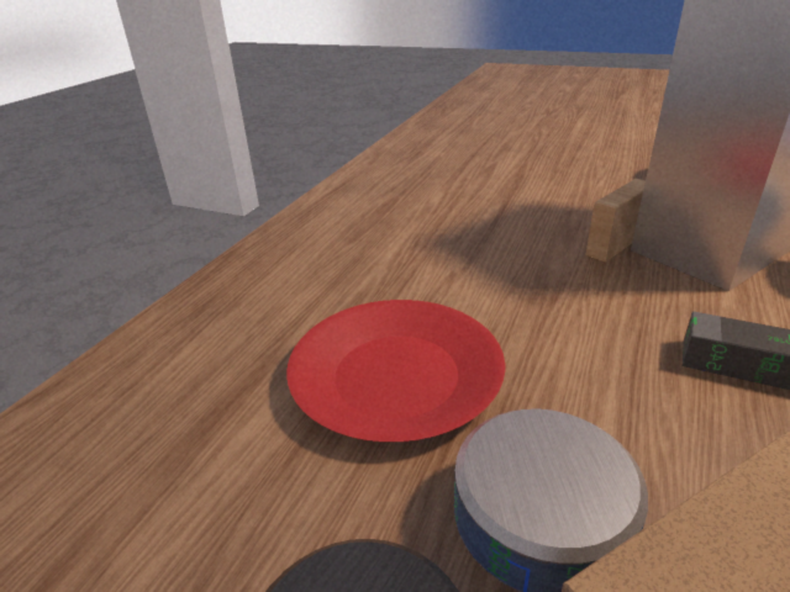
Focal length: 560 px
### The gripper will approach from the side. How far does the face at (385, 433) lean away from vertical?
67°

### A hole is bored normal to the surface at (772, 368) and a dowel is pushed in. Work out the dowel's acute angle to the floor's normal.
90°

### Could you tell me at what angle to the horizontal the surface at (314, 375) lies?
25°

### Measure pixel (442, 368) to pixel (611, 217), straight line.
8 inches

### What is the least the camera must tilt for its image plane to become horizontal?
57°

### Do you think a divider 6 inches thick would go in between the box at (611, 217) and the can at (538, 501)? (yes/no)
yes

